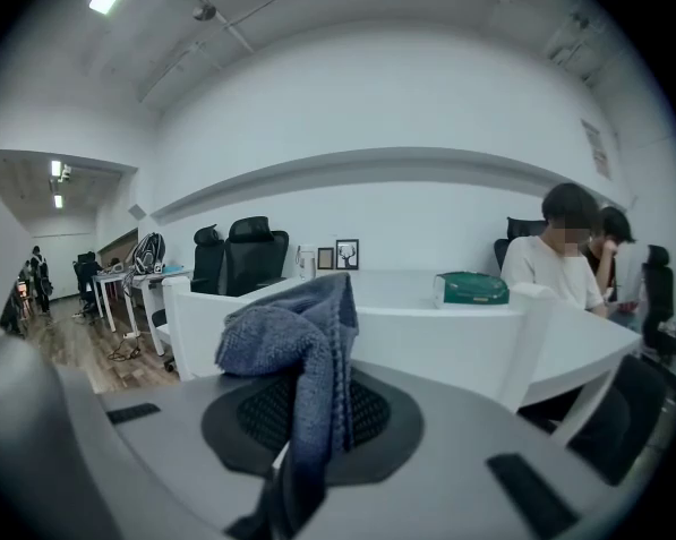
Prompt: In terms of distance to the camera, which is greater: the point at <230, 189> or the point at <334, 123>?
Response: The point at <230, 189>.

Prompt: Please verify whether the lens is less than 2000 mm from the point at <240, 173>.
Response: Yes.

Prompt: So how far away from us is the point at <281, 264> in this picture?
Response: 1112 mm.

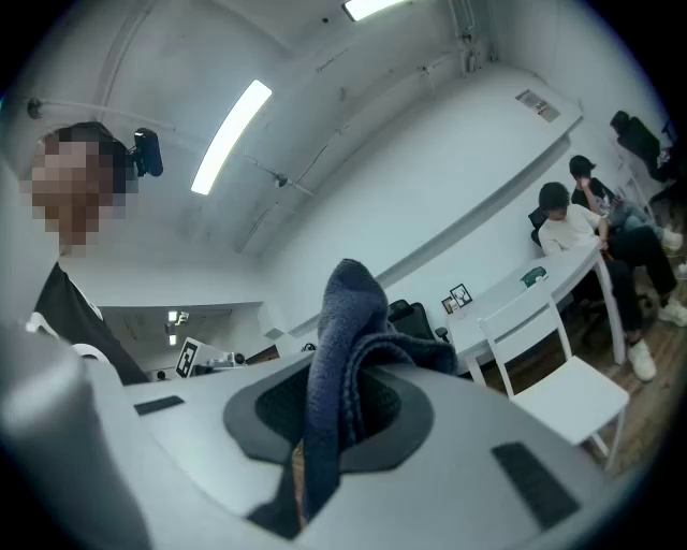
Prompt: In terms of distance to the camera, which is greater: the point at <266, 235> or the point at <354, 212>?
Response: The point at <266, 235>.

Prompt: Please verify whether the lens is less than 46 mm from the dark blue cloth seen at <346, 323>.
Response: No.

Prompt: So how far away from us is the point at <249, 350> in this picture?
Response: 3383 mm.

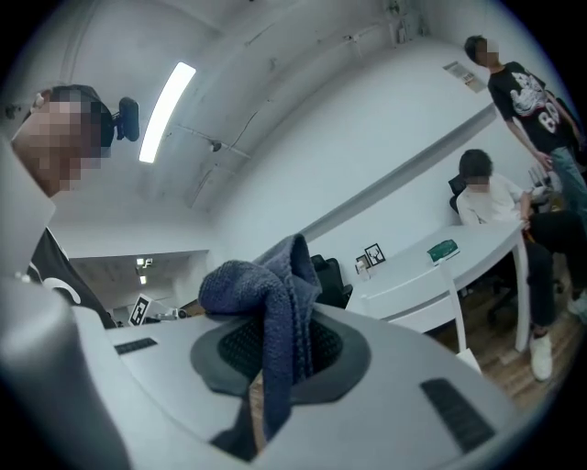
Prompt: In terms of distance to the camera, which is greater: the point at <174, 276> or the point at <354, 232>?
Response: The point at <174, 276>.

Prompt: Please verify whether the lens is less than 2000 mm from the point at <326, 147>.
Response: Yes.

Prompt: So how far away from us is the point at <261, 237> in this picture?
Response: 2032 mm.

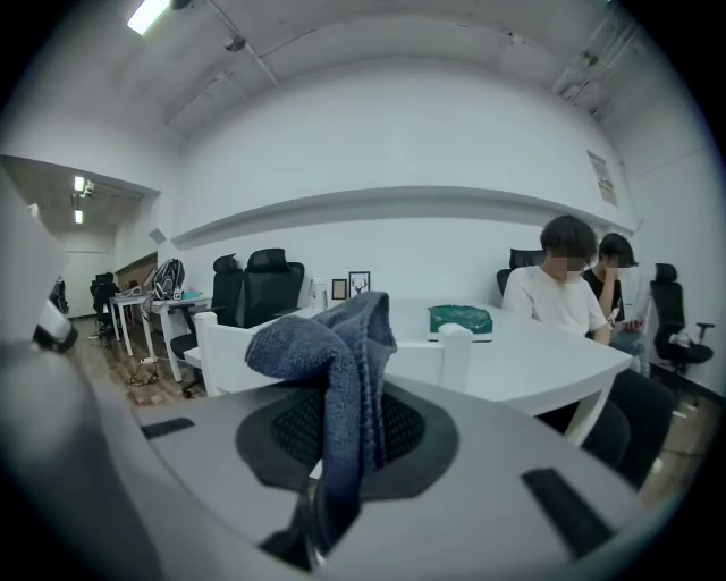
Prompt: In terms of distance to the camera, which is greater: the point at <427, 272> or the point at <225, 338>?
Response: The point at <427, 272>.

Prompt: Please verify whether the lens is less than 400 mm from the point at <509, 287>.
Response: No.

Prompt: So how far away from us is the point at <425, 156> in this picture?
Response: 916 mm.

